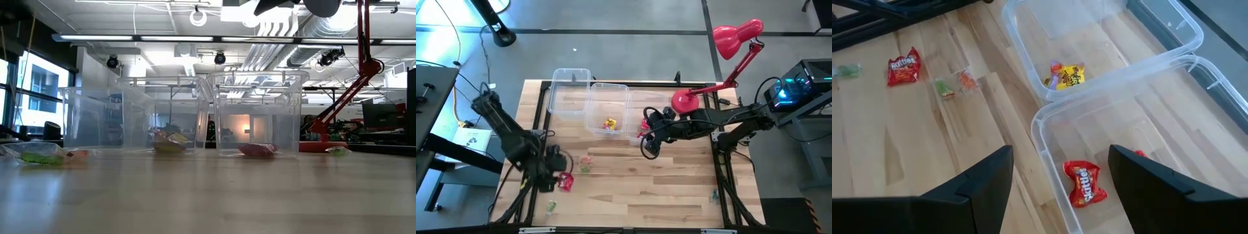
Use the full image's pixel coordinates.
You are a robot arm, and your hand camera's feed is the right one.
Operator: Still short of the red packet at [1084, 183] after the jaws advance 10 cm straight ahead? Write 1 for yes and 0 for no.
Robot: 1
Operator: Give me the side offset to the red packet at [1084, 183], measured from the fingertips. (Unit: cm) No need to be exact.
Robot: 6 to the right
